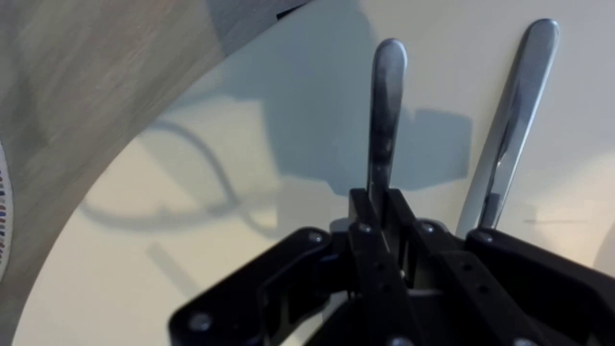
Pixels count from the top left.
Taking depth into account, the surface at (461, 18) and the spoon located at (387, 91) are 6 centimeters apart.
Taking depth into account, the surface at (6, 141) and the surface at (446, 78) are 157 centimeters apart.
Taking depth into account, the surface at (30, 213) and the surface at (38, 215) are 4 centimeters apart.
